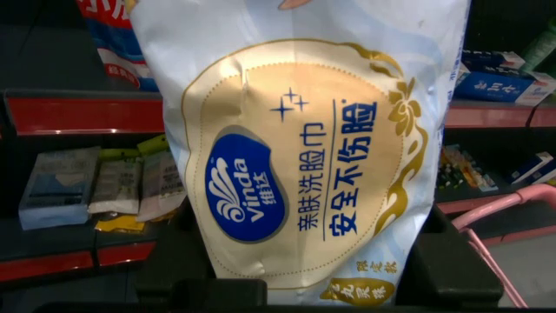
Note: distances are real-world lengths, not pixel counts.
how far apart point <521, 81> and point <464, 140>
roughly 606 mm
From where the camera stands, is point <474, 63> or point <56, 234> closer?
point <474, 63>
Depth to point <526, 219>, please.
roughly 1326 mm
